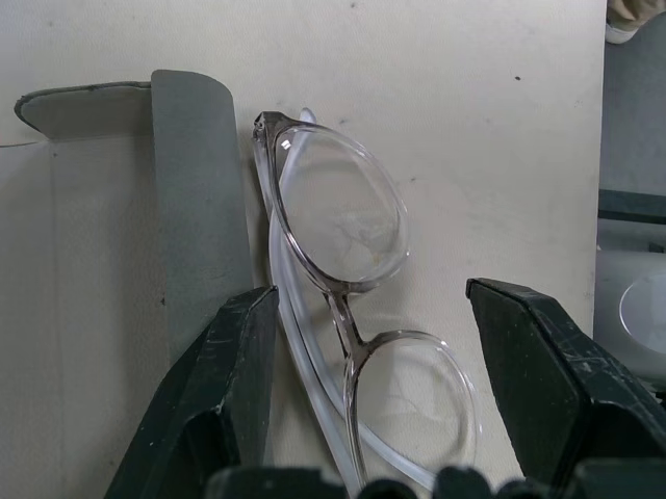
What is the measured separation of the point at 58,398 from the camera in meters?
0.108

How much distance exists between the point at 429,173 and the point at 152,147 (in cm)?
9.0

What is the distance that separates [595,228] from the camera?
0.465 feet

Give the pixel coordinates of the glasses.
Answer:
(343, 301)

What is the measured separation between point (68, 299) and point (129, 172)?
1.63 inches

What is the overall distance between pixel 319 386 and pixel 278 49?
4.51 inches

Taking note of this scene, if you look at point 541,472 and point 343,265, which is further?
point 343,265

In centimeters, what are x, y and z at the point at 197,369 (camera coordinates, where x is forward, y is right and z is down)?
(6.8, -2.2, 1.9)

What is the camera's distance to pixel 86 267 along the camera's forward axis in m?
0.117

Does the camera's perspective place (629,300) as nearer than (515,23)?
No

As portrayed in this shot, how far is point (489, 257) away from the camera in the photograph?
0.454 ft

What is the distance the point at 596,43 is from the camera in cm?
15.7

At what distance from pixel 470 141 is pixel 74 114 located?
5.02 inches

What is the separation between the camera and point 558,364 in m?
0.066

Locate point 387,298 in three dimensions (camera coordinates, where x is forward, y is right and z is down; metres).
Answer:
(0.129, 0.017, 0.015)

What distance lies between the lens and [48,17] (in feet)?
0.452

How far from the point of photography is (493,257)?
0.138m

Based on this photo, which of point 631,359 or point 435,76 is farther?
point 631,359

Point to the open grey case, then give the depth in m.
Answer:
(198, 208), 0.103 m
